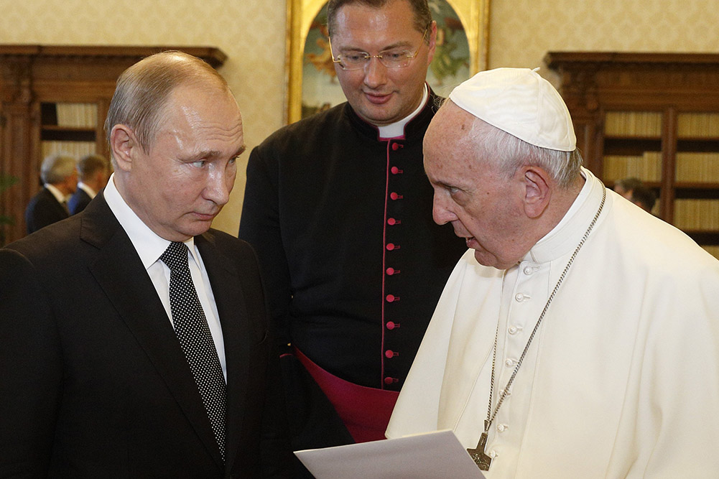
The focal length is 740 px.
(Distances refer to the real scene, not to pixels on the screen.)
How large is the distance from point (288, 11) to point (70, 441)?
7.04 metres

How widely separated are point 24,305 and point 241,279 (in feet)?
1.99

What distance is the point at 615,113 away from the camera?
25.7ft

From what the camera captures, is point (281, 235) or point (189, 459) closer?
point (189, 459)

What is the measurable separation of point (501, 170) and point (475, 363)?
0.57 m

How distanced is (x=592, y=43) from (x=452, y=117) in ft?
22.5

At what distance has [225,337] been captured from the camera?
6.15ft

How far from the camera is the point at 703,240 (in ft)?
26.3

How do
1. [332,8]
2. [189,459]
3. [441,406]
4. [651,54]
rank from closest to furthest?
[189,459] → [441,406] → [332,8] → [651,54]

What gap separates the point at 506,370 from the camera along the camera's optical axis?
1.89m

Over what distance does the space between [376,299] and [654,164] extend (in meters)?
6.26

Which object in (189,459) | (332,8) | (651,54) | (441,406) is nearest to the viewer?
(189,459)

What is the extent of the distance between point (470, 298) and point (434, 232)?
46 cm

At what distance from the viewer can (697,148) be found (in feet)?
26.2

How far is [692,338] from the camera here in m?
1.59

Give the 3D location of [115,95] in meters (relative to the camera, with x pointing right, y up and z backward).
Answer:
(-0.59, 0.35, -1.78)

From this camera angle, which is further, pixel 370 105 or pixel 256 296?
pixel 370 105

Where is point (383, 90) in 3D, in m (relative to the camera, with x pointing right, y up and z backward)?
(0.08, 0.48, -2.39)

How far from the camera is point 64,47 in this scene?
7902 millimetres

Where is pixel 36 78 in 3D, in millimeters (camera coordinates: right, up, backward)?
(-3564, 1774, -8141)

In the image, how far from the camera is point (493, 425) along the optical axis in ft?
6.09

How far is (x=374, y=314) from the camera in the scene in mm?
2482

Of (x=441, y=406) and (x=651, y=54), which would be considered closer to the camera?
(x=441, y=406)
